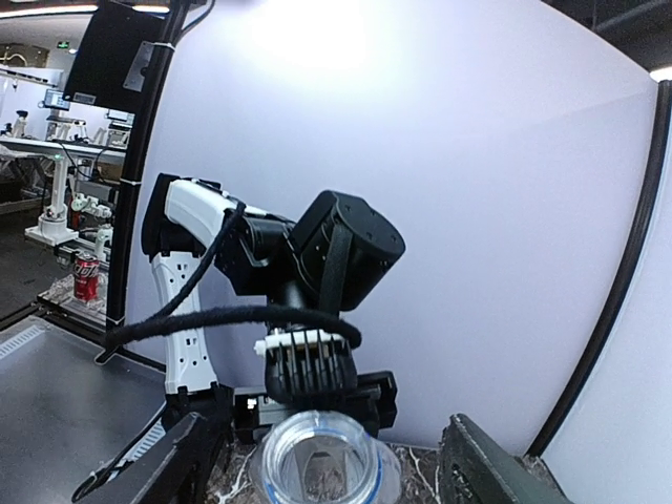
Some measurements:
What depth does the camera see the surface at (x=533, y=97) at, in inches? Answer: About 21.5 inches.
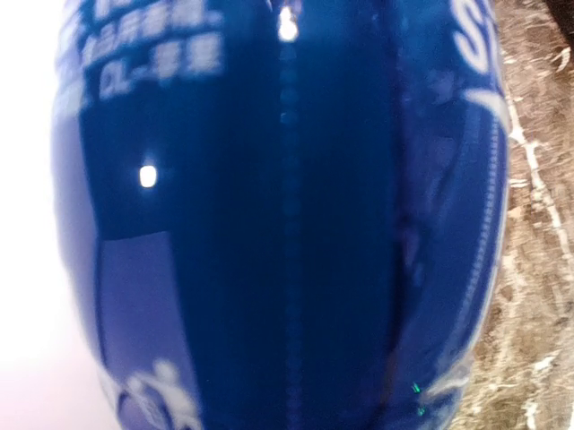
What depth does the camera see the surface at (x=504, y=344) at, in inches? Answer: About 8.4 inches.
